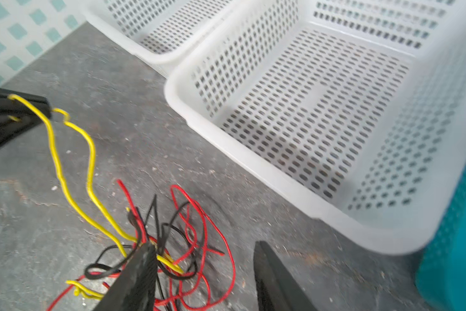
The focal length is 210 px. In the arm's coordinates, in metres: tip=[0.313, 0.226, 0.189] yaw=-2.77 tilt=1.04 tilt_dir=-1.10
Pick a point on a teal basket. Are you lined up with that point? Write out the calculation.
Teal basket: at (454, 278)
Where the gripper would land if lowered vertically: (231, 274)
Gap right in the image ≈ 0.145 m
Gap up in the image ≈ -0.004 m
Image right, in the arm's axes = (cos(yaw), sin(yaw)) = (cos(-2.77), sin(-2.77)) = (-0.932, -0.363)
Image up, in the arm's axes = (-sin(yaw), cos(yaw)) = (0.363, -0.932)
Move = gap right × image right + gap up × image up = 0.145 × (-0.932, -0.363) + (-0.004) × (0.363, -0.932) = (-0.137, -0.049) m
Goal = tip + move = (0.313, 0.226) + (-0.137, -0.049) = (0.176, 0.177) m
Distance to move = √((-0.137)² + (-0.049)²) = 0.145 m
Lined up (within 0.02 m)? 0.145 ≥ 0.02, so no
